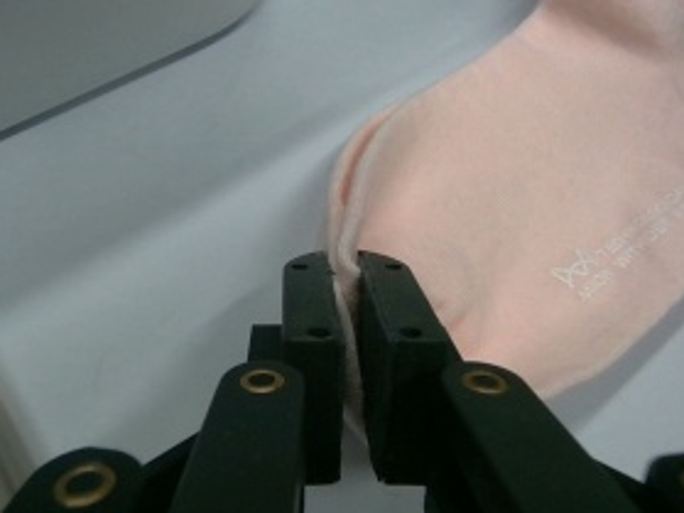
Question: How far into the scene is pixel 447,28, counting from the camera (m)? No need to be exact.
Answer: Maybe 0.17 m.

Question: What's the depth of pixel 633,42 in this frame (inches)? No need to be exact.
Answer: I'd say 7 in.

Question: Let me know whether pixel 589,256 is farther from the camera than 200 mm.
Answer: no

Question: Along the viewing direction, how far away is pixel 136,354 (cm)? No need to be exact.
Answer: Looks like 11 cm.

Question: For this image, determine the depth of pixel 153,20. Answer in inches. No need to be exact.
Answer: 5 in or so.

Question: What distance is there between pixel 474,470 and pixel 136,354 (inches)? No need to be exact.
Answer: About 3 in.

